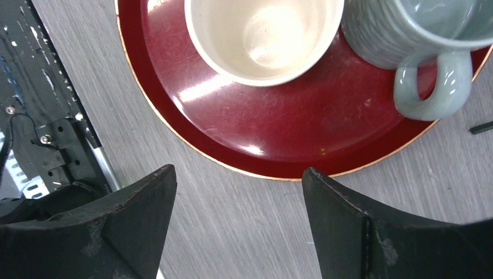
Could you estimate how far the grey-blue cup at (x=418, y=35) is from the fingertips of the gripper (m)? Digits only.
0.126

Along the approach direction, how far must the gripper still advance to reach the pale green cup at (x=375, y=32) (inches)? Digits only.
3.1

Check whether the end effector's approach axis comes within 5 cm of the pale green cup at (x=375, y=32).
no

